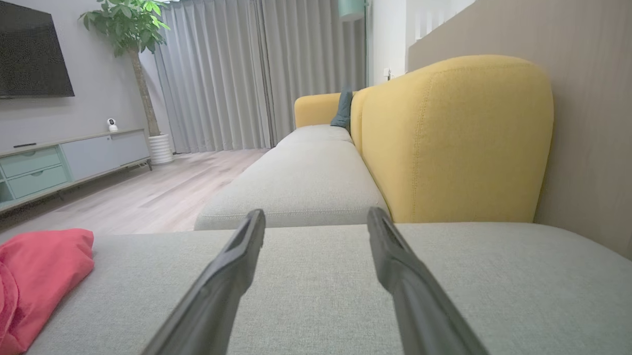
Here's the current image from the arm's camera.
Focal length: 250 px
For this photo, is the spot at <215, 305> or the TV cabinet at pixel <60, 162> closer to the camera? For the spot at <215, 305> versus the TV cabinet at pixel <60, 162>, closer to the camera is the spot at <215, 305>.
The spot at <41, 151> and the spot at <264, 138>: which is further from the camera? Of the pair the spot at <41, 151> and the spot at <264, 138>, the one farther out is the spot at <264, 138>.
Is the spot at <484, 90> farther from the camera than the spot at <419, 33>, or is it the other way around? For the spot at <484, 90> versus the spot at <419, 33>, the deeper object is the spot at <419, 33>.
